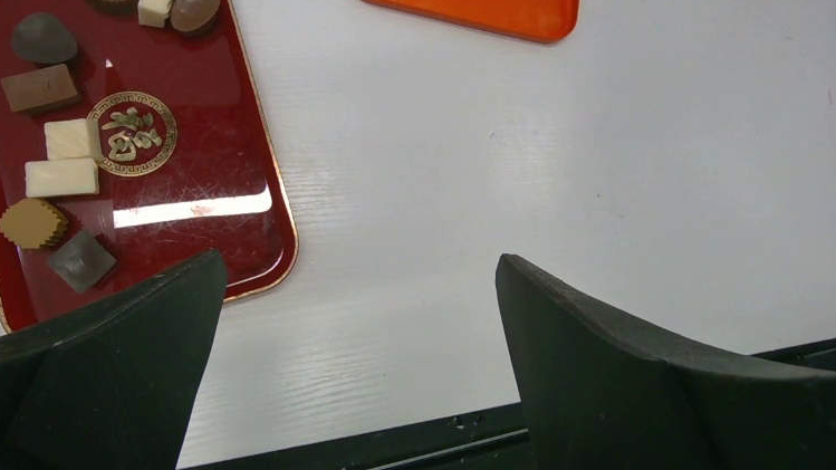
### teleop check: sideways distance from claw to the chocolate at x=44, y=42?
(a) right by 19 cm
(b) left by 19 cm
b

### Determine the axial distance between the fingertips and the red tray at x=208, y=202.
(a) 24 cm
(b) 50 cm
(c) 12 cm
(d) 6 cm
c

### Along the approach direction, how far is the chocolate at x=44, y=42 past the fingertips?
(a) 7 cm
(b) 11 cm
(c) 4 cm
(d) 17 cm
d

### How much lateral travel brings the tool tip in line with the red tray at x=208, y=202?
(a) right by 10 cm
(b) left by 10 cm
b

